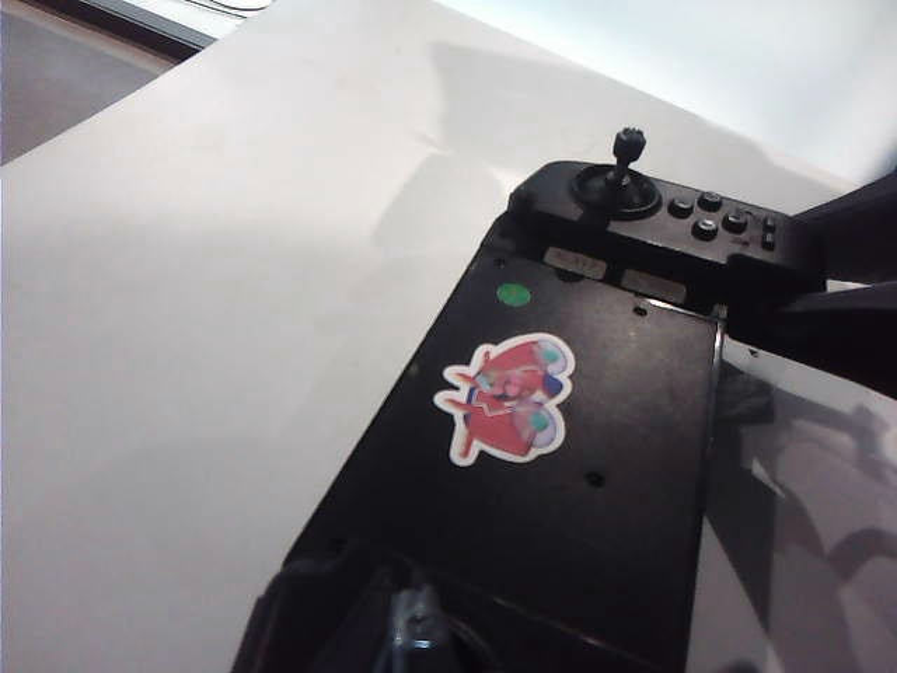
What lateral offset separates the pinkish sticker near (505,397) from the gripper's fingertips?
right by 2.0 cm

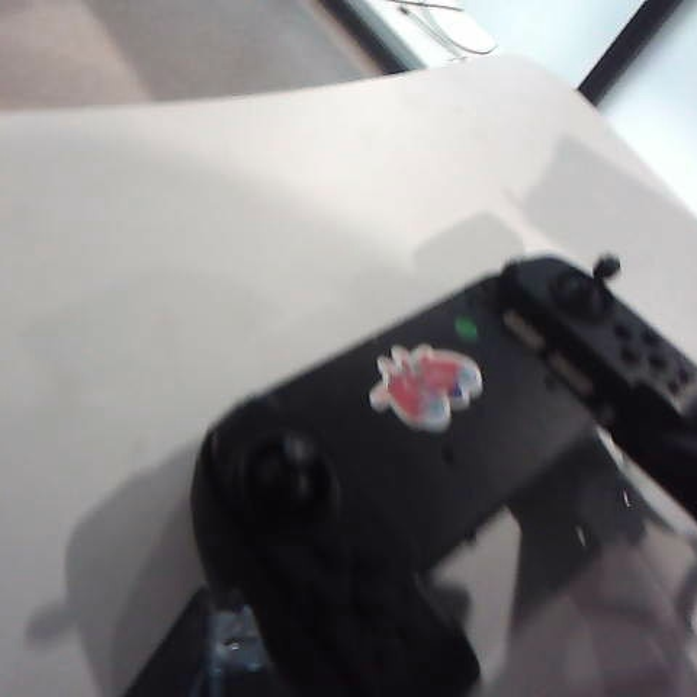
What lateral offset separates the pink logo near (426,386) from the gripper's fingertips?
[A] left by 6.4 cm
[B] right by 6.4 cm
[B] right by 6.4 cm

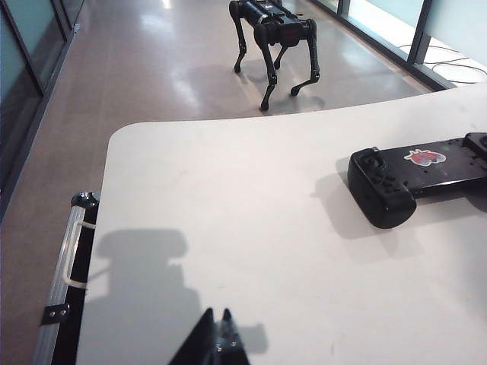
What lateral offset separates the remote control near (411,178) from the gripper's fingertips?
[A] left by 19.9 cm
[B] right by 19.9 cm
[B] right by 19.9 cm

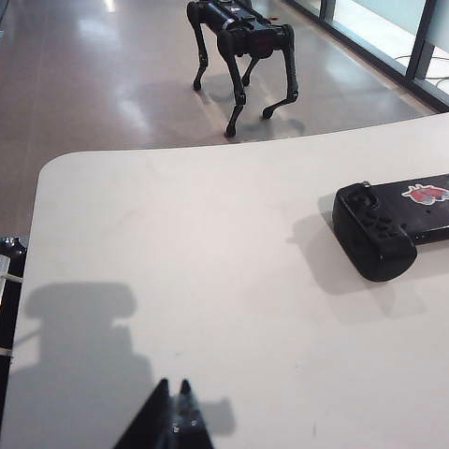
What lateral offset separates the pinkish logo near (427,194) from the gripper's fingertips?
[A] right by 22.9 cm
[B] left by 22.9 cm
[A] right by 22.9 cm

